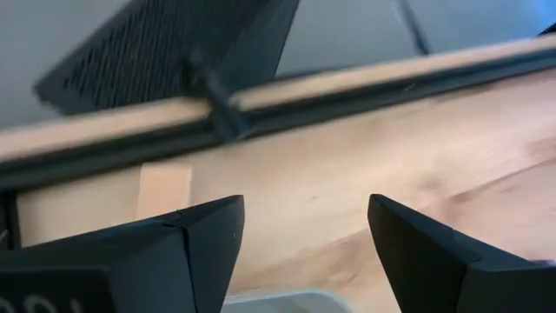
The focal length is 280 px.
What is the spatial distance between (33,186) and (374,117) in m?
0.261

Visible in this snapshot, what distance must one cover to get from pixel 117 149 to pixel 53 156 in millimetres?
36

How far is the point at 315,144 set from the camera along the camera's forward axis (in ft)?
0.772

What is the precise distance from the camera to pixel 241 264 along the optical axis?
0.194 m

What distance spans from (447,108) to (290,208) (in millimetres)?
193

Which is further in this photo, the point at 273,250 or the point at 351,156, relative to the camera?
the point at 351,156

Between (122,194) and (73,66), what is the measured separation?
43.7 centimetres

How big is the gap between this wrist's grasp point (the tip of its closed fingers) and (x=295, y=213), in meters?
0.107

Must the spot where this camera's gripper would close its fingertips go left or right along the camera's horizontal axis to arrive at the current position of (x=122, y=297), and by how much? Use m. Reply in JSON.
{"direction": "left", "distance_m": 0.032}

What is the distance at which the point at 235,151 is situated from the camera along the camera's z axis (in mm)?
219

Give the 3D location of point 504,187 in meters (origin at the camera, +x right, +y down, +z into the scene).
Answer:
(0.213, 0.027, 0.265)

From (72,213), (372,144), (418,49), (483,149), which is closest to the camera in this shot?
(72,213)

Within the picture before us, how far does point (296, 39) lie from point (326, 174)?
118.9cm

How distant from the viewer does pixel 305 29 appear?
131.3 cm

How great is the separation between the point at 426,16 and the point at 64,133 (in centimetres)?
180.7

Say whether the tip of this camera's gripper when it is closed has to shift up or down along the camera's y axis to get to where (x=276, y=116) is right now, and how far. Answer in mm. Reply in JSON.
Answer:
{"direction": "up", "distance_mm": 53}

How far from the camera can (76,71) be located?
490mm

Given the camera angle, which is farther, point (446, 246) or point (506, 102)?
point (506, 102)

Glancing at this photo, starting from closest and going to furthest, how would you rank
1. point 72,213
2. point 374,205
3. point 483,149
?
point 374,205 → point 72,213 → point 483,149

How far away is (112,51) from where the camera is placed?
0.511 meters

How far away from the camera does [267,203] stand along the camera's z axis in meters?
0.211

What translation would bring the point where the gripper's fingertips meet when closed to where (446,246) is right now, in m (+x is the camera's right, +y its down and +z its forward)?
(0.028, 0.001, -0.045)

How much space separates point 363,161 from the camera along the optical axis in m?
0.240

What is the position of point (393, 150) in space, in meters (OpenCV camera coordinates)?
(0.101, -0.008, 0.250)

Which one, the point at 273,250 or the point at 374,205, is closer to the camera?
the point at 374,205

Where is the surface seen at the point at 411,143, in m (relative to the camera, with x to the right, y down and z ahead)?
(0.120, -0.015, 0.257)

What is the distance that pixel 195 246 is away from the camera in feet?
0.214
